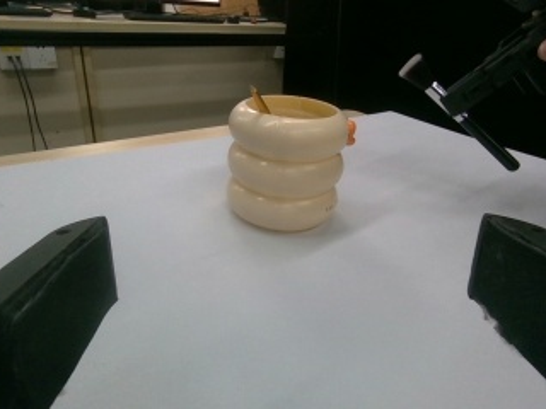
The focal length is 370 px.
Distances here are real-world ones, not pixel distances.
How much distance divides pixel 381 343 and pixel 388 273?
73 mm

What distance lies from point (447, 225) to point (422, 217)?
0.078 ft

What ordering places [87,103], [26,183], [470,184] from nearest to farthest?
[26,183]
[470,184]
[87,103]

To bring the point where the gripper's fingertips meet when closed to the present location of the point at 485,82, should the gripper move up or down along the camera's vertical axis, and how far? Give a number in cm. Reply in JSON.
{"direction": "up", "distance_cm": 11.7}

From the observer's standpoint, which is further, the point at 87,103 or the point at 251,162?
the point at 87,103

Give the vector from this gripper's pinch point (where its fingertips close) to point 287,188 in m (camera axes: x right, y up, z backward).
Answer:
(0.007, 0.020, -0.182)

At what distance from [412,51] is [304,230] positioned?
3.687ft

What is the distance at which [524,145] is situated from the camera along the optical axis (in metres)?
1.006

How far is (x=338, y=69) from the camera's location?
1.546m

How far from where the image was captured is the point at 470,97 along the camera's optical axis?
34.8cm

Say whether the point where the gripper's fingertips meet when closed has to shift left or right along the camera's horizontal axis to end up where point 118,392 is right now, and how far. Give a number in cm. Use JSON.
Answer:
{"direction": "left", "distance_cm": 8.1}

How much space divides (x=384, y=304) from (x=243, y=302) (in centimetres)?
9.6

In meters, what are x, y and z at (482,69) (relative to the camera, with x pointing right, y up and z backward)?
(0.188, 0.122, -0.341)

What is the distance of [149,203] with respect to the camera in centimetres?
34.5

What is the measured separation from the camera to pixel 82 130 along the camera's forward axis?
1444mm

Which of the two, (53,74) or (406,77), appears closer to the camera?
(406,77)

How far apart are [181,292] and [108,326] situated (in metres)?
0.050

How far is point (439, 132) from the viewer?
2.082 ft

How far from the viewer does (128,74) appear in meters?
1.476

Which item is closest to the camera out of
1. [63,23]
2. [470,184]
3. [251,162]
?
[251,162]

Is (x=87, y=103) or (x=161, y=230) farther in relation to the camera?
(x=87, y=103)

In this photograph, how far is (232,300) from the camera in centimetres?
24.4

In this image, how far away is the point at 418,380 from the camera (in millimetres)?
204

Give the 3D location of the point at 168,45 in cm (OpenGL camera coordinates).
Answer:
(-33.1, 50.2, -114.7)

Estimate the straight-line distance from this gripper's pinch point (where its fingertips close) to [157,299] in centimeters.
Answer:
15.7

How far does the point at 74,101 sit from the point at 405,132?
50.02 inches

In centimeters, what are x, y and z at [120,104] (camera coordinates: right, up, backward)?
(-63.7, 41.6, -150.7)
